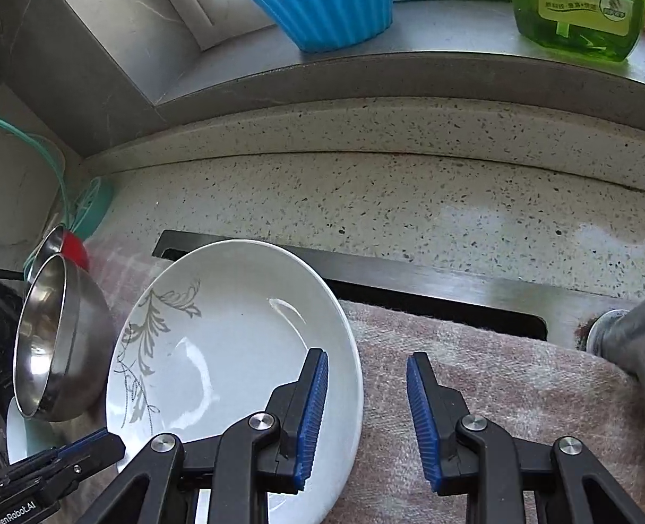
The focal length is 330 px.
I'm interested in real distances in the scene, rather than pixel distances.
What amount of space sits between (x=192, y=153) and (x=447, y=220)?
299mm

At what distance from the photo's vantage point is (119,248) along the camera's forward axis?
12.24 inches

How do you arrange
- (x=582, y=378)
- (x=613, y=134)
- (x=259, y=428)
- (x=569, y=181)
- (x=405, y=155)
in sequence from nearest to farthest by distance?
(x=259, y=428), (x=582, y=378), (x=613, y=134), (x=569, y=181), (x=405, y=155)

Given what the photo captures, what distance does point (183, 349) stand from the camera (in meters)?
0.203

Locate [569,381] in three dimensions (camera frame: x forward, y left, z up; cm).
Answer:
(11.0, -11.0, -5.4)

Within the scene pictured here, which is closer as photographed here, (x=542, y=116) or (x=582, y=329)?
(x=582, y=329)

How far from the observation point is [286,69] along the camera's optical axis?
0.734ft

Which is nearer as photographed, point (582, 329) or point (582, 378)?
point (582, 378)

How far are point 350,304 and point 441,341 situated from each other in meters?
0.054

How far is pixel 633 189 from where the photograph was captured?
15.7cm

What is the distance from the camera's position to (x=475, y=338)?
0.458 feet

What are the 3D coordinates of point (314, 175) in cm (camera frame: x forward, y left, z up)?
(27.3, 0.8, 7.3)

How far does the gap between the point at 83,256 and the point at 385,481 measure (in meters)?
0.373

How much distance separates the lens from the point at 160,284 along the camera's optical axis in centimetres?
20.5

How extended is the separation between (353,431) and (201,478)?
0.216 ft

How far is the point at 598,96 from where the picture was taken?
0.129 metres

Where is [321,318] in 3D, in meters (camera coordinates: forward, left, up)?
(0.155, 0.000, -0.027)

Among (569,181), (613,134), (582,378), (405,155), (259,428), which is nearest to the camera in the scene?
(259,428)

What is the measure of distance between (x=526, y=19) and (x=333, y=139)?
0.179 m

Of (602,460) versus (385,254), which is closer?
(602,460)

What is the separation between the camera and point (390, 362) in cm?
15.1

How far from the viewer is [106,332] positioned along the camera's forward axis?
0.217 m

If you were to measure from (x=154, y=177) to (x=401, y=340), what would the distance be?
0.400m
